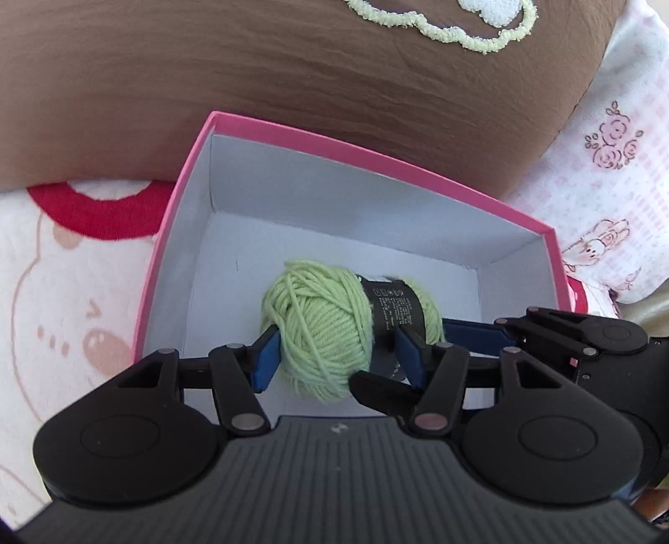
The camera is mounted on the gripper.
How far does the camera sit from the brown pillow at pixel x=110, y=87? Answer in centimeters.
14.0 centimetres.
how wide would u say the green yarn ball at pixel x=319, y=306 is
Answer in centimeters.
4.2 centimetres.
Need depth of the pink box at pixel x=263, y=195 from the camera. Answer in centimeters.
21.6 centimetres.
